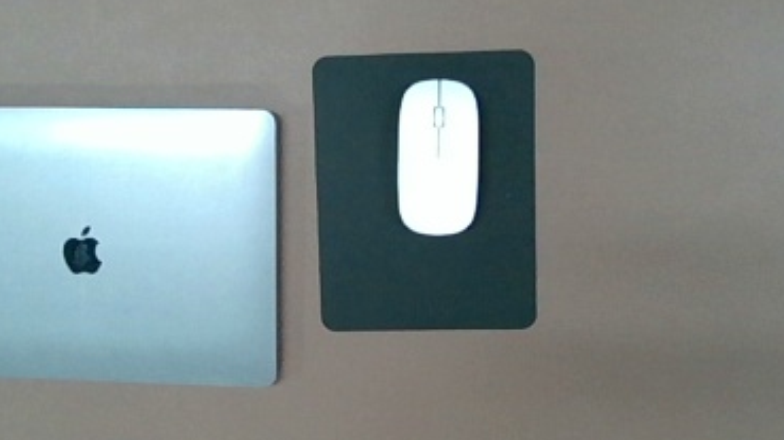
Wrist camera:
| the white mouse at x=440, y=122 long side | 0.114 meters. |
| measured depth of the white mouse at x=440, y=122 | 0.606 meters. |
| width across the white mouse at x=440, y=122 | 0.058 meters. |
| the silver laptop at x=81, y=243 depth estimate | 0.636 meters. |
